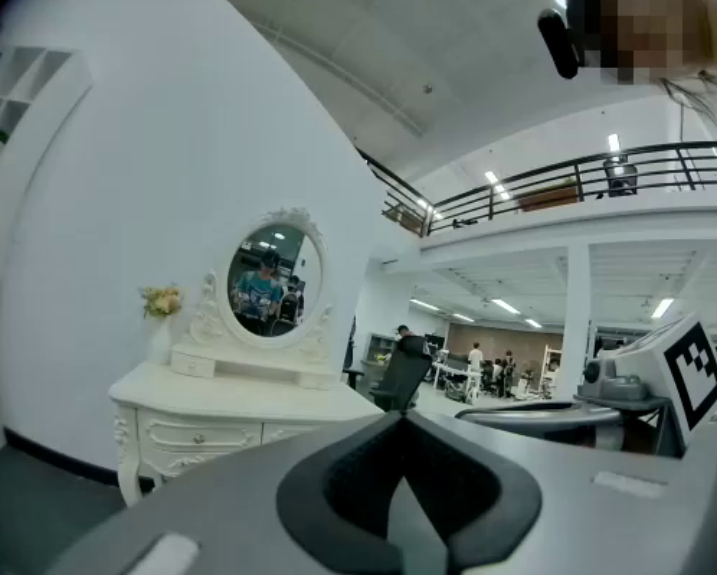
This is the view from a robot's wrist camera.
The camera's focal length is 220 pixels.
Operator: So how far is the point at (x=395, y=235) from the dressing table at (x=232, y=404), in m? Answer in a sentence.
Robot: A straight line from the point at (x=395, y=235) to the dressing table at (x=232, y=404) would be 3.10 m long.
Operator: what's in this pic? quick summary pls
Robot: A wide-angle view past a dark gripper shows a white vanity with an oval mirror against a wall, with a large open workspace, people and a railed upper level behind it.
Operator: Give the depth of the dressing table at (x=232, y=404) relative to the camera. Measure in m. Answer in a sentence.
Robot: The estimated depth of the dressing table at (x=232, y=404) from the camera is 0.62 m.
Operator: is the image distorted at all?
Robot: Yes, strong fisheye distortion
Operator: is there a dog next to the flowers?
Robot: No, no dog there
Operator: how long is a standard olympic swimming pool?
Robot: 50 metres
Operator: Give me the direct distance from the point at (x=484, y=231) to the point at (x=595, y=330). Measure in m. Answer in a sentence.
Robot: The distance of the point at (x=484, y=231) from the point at (x=595, y=330) is about 1.76 m.
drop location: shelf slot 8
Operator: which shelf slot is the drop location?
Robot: The drop location is shelf slot 8.
